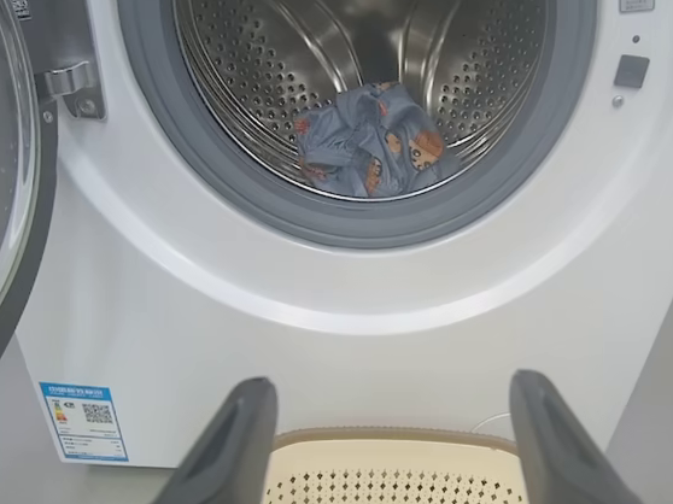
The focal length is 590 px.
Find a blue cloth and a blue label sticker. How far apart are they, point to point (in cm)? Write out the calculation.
Blue cloth: at (369, 140), depth ≈ 58.3 cm
Blue label sticker: at (80, 405), depth ≈ 55.3 cm
Gap across the image ≈ 37.4 cm
Depth gap = 58.3 − 55.3 = 3.0 cm
Straight-line distance = √(gap across the image² + depth gap²) = √(37.4² + 3.0²) = 37.5 cm
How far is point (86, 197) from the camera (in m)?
0.433
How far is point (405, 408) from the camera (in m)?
0.565
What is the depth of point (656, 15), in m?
0.393
